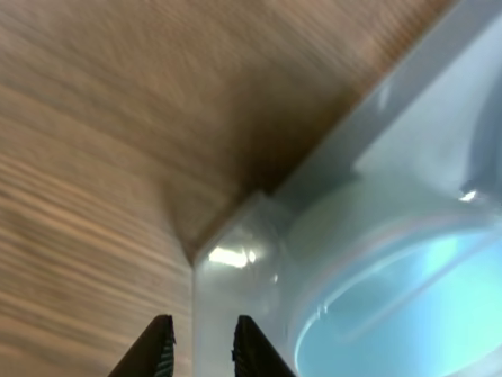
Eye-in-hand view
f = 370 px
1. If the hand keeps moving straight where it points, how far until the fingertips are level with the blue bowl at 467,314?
around 2.7 inches
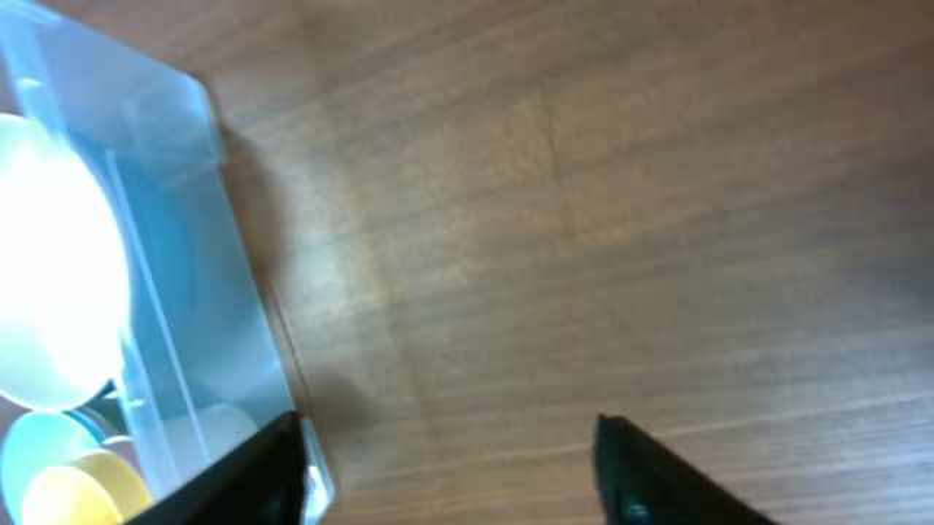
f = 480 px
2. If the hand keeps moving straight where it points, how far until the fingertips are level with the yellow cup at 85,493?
around 3.9 inches
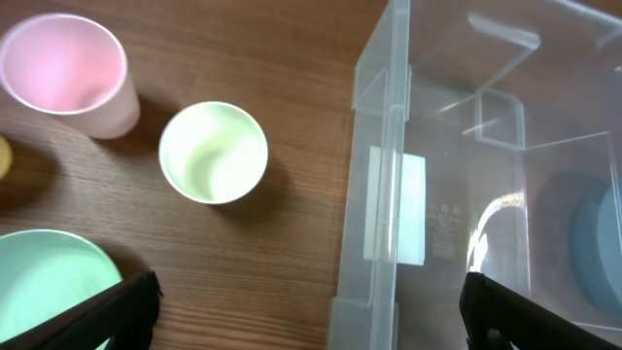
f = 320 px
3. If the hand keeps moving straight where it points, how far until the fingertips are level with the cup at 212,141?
around 8.3 inches
